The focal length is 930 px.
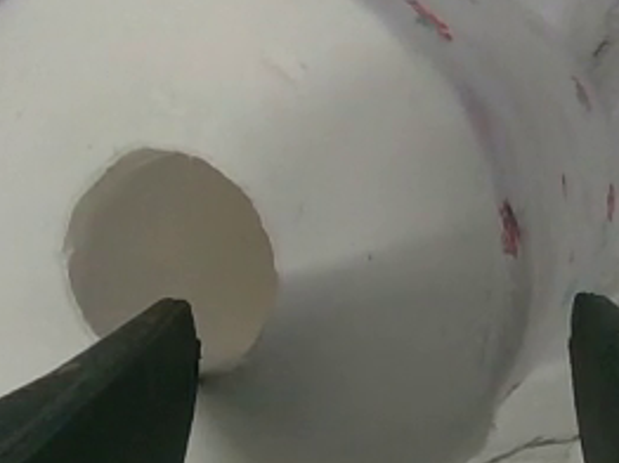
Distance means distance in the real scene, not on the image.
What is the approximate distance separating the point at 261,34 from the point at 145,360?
49 mm

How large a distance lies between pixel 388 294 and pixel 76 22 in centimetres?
6.6

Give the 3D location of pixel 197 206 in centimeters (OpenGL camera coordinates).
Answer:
(-1.8, 0.4, -15.7)

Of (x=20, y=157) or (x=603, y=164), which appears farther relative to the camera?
(x=603, y=164)

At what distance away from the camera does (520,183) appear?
0.136m

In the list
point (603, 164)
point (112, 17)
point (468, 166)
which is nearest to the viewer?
point (468, 166)

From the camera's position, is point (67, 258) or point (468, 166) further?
point (67, 258)

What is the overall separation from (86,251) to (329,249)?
4.8 cm

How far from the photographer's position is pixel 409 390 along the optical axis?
0.136 metres

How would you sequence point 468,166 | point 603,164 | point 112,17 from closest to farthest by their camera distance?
point 468,166
point 112,17
point 603,164

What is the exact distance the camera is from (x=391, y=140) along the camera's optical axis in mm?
131

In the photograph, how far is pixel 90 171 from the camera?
15.6 cm

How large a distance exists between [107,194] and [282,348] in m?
0.041

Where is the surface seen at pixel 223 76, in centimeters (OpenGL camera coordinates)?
(-1.3, 2.3, -14.1)

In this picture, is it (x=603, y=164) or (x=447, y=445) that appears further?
(x=603, y=164)

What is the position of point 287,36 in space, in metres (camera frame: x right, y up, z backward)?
(-0.003, 0.028, -0.135)

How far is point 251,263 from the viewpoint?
149mm

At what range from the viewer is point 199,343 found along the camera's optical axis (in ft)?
0.500

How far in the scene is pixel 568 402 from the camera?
0.243 metres

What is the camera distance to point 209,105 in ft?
0.469

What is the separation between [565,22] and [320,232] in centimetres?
12.1

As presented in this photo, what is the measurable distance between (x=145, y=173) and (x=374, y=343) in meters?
0.050

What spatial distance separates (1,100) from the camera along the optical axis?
16.0 cm
